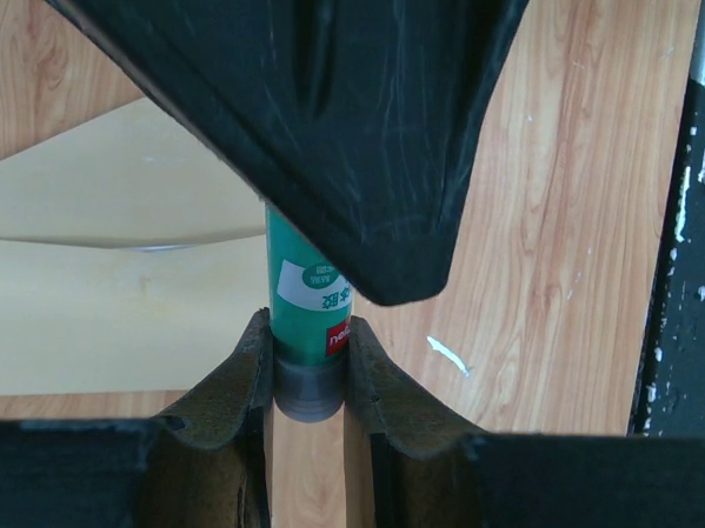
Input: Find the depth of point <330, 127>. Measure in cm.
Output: About 6.2 cm
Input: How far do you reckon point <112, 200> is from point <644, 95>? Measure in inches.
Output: About 12.1 in
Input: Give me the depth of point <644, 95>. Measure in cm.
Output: About 29.7 cm
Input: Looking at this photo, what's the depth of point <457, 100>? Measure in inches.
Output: About 2.7 in
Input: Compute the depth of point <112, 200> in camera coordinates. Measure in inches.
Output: About 11.1 in
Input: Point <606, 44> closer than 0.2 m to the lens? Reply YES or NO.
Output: NO
